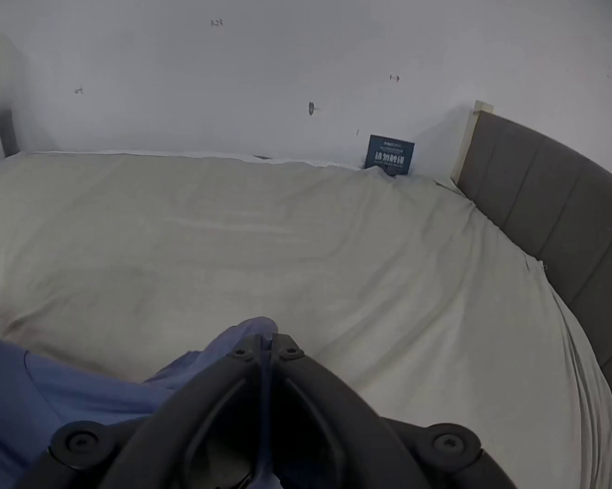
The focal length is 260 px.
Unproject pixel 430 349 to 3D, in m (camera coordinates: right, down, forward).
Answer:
(0.169, 0.141, 0.312)

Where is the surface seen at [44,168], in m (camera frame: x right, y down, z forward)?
(-0.928, -0.265, 0.583)

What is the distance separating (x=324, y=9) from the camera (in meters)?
0.612

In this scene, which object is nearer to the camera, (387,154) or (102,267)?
(102,267)

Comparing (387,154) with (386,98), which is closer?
(386,98)

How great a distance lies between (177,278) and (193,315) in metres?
0.074

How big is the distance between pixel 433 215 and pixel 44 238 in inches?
35.21

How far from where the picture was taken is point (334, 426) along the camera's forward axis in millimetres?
58

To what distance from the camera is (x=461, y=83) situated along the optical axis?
2.447 ft

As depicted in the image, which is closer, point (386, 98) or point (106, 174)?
point (106, 174)

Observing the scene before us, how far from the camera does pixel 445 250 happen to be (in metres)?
0.500

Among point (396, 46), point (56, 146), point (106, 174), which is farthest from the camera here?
point (56, 146)

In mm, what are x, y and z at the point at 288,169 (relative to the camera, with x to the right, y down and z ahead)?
(-51, -226, 760)

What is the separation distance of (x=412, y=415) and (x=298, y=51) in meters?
0.946

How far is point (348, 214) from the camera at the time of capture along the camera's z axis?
57.4 centimetres

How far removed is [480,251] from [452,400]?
14.23 inches

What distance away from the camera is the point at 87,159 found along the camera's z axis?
2.202ft

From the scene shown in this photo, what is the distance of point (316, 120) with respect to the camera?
2.775ft

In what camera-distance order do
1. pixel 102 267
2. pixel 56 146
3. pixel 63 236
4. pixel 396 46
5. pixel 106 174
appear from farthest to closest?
pixel 56 146 → pixel 396 46 → pixel 106 174 → pixel 63 236 → pixel 102 267

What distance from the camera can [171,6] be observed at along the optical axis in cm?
55.3

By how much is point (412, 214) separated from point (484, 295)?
281mm

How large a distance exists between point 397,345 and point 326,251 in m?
0.201

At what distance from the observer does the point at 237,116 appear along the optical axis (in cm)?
82.4
